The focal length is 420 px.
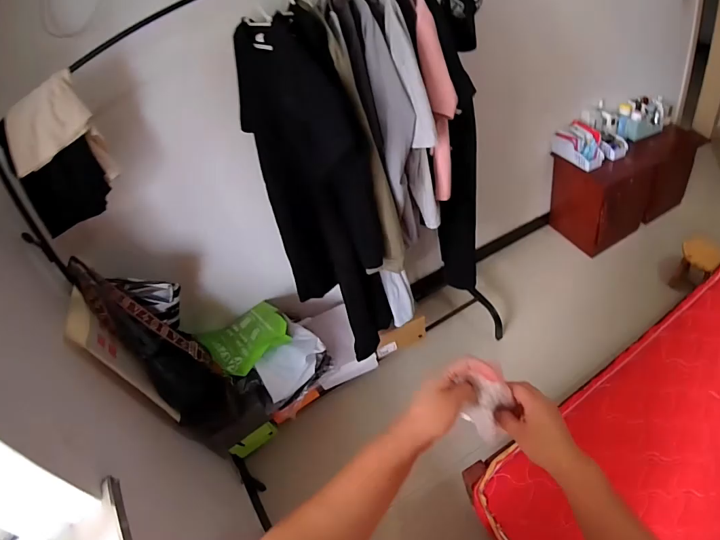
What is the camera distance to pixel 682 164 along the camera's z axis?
1915 mm

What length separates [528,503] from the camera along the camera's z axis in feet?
3.04

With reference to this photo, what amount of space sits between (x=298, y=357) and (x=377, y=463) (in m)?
1.07

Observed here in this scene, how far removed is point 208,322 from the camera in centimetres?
153.8

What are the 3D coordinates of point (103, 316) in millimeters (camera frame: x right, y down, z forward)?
(-760, 99, 1035)

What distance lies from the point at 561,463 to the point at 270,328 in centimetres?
113.7

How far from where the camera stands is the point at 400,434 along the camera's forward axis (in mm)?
400

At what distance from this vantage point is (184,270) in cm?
134.5

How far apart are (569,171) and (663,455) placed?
1.36 meters

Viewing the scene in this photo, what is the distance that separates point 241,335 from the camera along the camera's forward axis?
1.50 m

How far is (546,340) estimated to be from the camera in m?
1.67

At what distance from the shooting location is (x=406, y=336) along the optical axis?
62.88 inches

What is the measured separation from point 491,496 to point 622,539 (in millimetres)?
673

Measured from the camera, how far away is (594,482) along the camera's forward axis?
0.36m

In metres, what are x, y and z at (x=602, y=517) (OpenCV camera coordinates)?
(0.254, 0.275, 0.341)

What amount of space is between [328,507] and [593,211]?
184.8 cm

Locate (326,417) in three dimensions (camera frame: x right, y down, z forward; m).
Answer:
(-0.158, 0.594, 1.645)
